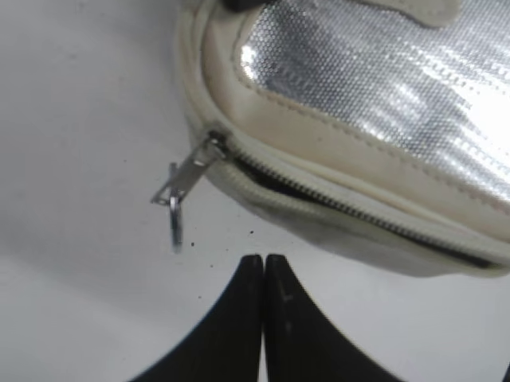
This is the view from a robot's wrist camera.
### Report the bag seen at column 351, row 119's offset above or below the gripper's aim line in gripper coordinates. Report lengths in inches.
2.0 inches up.

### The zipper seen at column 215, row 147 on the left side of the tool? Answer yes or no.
Yes.

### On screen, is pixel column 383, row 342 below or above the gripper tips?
Below.

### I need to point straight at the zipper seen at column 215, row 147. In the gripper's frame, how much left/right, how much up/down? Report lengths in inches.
0.5 inches to the left; 1.8 inches up.

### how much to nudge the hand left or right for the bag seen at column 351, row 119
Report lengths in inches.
1.0 inches to the right.

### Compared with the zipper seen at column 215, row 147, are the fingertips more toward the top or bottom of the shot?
Bottom.

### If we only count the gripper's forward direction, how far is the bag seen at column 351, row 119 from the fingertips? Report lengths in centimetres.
1.3 centimetres.

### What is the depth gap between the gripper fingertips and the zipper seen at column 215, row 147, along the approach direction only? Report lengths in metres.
0.006 metres.

